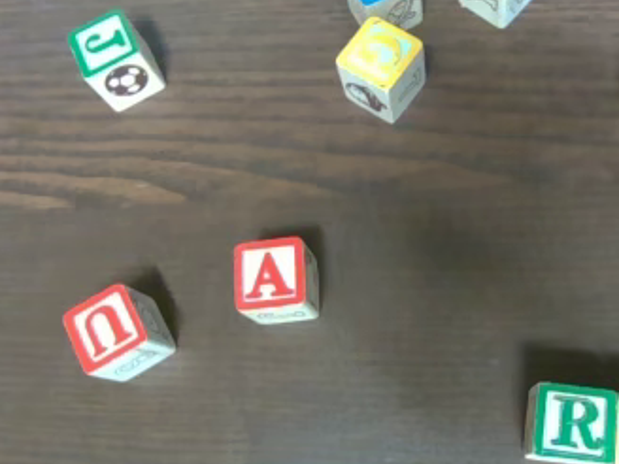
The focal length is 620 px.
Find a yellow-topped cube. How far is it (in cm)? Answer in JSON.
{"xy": [380, 63], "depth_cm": 27.6}
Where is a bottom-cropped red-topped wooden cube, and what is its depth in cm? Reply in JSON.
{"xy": [274, 263], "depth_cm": 25.8}
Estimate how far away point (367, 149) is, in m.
0.301
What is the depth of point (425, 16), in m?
0.316
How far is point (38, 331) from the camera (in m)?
0.296
